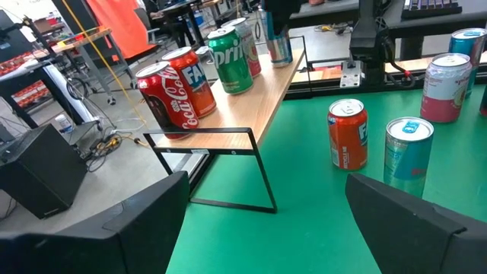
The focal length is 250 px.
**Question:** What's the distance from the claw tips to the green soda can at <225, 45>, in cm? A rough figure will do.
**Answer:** 39

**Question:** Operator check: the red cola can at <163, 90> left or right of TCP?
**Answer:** left

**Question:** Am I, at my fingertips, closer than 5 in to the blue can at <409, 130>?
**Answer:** no

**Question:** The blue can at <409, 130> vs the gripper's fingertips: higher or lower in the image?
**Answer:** higher

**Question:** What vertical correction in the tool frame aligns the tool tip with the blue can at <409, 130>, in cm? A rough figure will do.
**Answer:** down by 4

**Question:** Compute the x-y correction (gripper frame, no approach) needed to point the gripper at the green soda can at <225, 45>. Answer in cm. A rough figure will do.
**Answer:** left by 5 / up by 6

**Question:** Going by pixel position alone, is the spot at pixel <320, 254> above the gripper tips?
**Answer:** no

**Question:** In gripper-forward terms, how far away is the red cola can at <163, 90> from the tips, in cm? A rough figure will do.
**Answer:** 28

